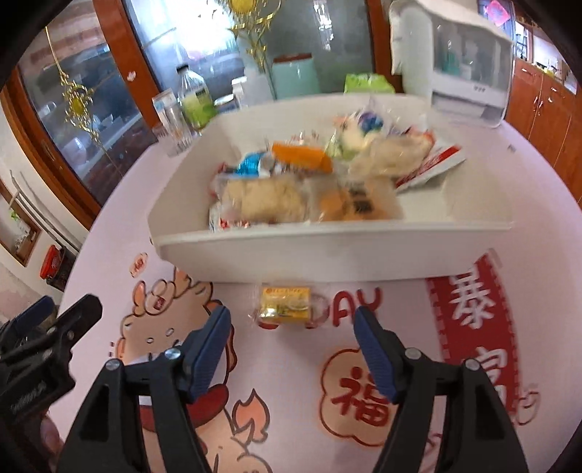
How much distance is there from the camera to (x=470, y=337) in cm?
13.9

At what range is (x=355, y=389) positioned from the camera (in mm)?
145

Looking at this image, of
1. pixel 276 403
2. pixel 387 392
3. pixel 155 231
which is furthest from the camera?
pixel 155 231

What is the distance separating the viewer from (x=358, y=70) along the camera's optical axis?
1.413 ft

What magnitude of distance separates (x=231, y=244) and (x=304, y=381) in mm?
121

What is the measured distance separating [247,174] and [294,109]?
0.129 m

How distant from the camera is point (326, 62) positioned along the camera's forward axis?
0.420 metres

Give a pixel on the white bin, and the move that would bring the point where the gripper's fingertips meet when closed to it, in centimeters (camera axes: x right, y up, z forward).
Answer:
(327, 250), offset (2.2, 3.6, 1.6)

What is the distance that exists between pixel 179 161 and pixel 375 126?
1.327 ft

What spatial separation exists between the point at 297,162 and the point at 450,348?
0.708 ft

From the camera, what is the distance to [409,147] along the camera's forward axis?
7.51 inches

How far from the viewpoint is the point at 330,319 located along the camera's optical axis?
7.16 inches

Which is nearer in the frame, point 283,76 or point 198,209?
point 198,209

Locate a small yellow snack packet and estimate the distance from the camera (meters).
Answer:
[284,301], 0.179 meters

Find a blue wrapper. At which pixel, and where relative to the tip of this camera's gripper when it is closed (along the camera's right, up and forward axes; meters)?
[251,163], offset (-0.050, 0.140, 0.118)

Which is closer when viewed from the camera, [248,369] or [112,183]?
[248,369]

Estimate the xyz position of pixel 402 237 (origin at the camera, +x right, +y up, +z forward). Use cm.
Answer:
(6.7, 0.8, 12.4)

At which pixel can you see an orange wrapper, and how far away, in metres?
(301, 154), 0.183 metres

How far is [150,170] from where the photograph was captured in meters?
0.438

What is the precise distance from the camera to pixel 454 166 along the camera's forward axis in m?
0.184

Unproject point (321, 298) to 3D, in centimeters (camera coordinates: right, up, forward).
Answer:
(2.6, -4.3, 19.4)
